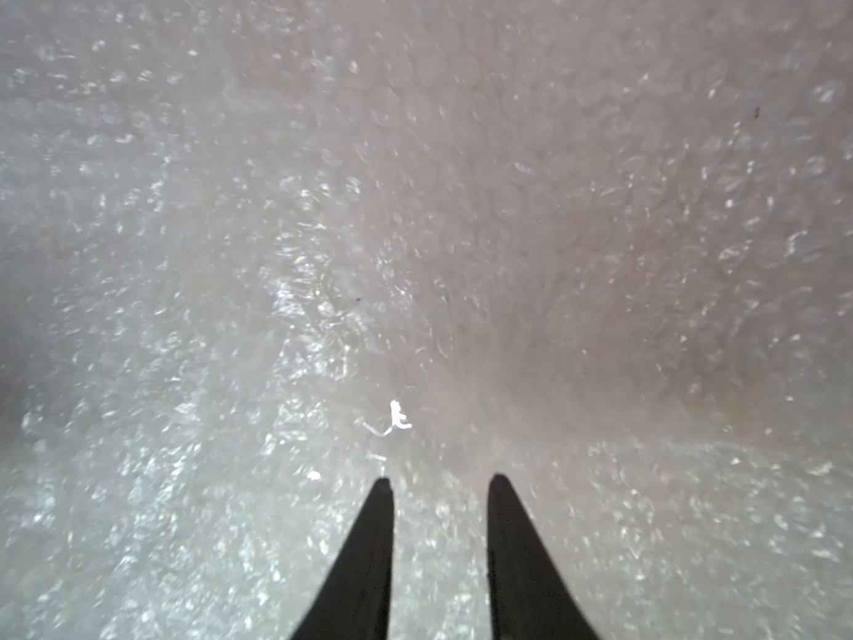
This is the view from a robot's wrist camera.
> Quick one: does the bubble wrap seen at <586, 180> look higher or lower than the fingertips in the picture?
In the picture, the bubble wrap seen at <586, 180> appears higher than the fingertips.
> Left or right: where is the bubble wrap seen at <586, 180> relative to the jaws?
From what I can see, right.
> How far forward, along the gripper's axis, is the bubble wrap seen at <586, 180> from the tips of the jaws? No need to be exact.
Approx. 8 cm.
